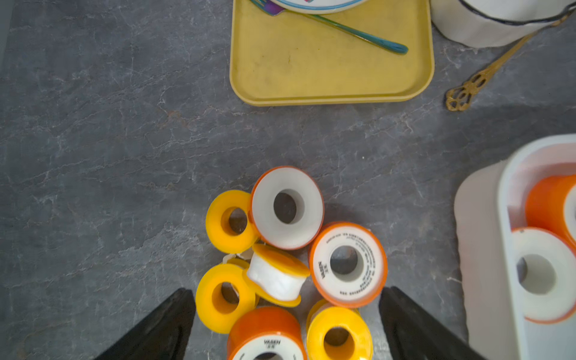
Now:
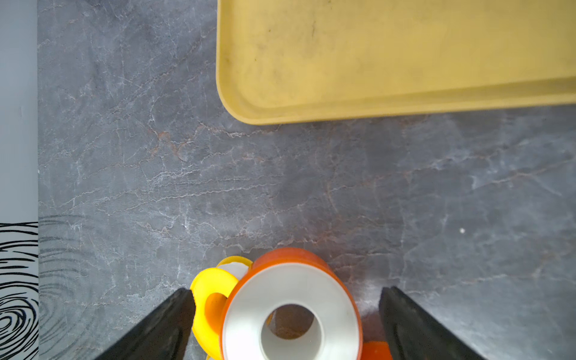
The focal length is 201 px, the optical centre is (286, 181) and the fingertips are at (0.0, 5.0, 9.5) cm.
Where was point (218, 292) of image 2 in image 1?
[232, 206]
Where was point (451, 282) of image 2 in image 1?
[361, 182]
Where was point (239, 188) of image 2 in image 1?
[240, 147]
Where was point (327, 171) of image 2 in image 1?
[298, 133]
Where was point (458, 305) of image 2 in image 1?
[365, 193]
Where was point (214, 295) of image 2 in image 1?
[231, 209]
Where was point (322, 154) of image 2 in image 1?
[295, 124]
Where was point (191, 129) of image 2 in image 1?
[200, 110]
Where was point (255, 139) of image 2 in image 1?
[252, 116]
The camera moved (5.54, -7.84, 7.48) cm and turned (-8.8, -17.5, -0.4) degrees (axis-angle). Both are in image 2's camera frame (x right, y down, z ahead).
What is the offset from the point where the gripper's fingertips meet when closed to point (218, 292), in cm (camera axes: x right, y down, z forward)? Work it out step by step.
In image 1: (232, 206)
Lens distortion: small
With the camera's turn undone = (232, 206) rotated by (8.8, 17.5, 0.4) degrees = (295, 174)
Shift in y = 174 - 292 = -118 px
Pixels from centre = 174 - 181 = -7 px
Depth = (focal length · move down - pixels from centre · move ahead) / shift = (201 · (-7.84) - (-7) · 7.48) / (-118) = (-1575.84 - (-52.36)) / (-118) = -1523.48 / (-118) = 12.9 cm
Right of the camera ≈ -4.4 cm
Down from the camera ≈ 6.6 cm
From the fingertips = (right, down, depth) - fingertips = (-4.4, 6.6, 12.9) - (0.0, 5.0, 9.5) = (-4.4, 1.6, 3.4) cm
Between the fingers? no
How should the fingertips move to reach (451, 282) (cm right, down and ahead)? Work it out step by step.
In image 1: (361, 182)
Lens distortion: small
With the camera's turn undone = (361, 182) rotated by (8.8, 17.5, 0.4) degrees = (445, 149)
Shift in y = 149 - 282 = -133 px
Pixels from centre = 149 - 181 = -32 px
Depth = (focal length · move down - pixels from centre · move ahead) / shift = (201 · (-7.84) - (-32) · 7.48) / (-133) = (-1575.84 - (-239.36)) / (-133) = -1336.48 / (-133) = 10.0 cm
Right of the camera ≈ 8.2 cm
Down from the camera ≈ 4.7 cm
From the fingertips = (right, down, depth) - fingertips = (8.2, 4.7, 10.0) - (0.0, 5.0, 9.5) = (8.2, -0.3, 0.5) cm
Between the fingers? no
